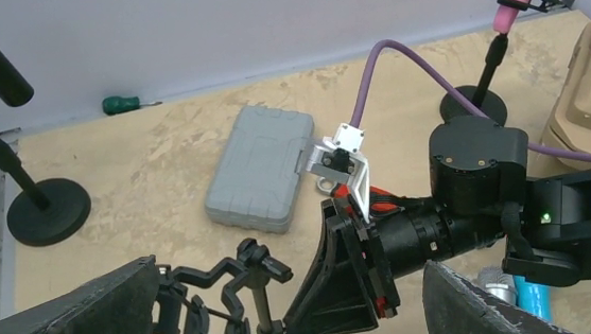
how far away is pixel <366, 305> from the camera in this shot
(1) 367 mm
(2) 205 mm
(1)
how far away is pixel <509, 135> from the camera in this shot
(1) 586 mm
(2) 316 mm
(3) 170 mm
(2)
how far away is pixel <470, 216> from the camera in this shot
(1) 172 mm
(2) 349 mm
(2)
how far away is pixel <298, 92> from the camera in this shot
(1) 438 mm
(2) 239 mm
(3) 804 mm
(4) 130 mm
(3)
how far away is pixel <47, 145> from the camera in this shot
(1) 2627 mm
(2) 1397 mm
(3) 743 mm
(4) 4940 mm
(3)
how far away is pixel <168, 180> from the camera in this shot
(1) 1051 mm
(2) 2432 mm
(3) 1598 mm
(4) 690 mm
(4)
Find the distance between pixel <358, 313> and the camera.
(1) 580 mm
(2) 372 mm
(2)
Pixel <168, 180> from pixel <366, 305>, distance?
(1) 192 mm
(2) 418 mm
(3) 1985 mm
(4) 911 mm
(2)
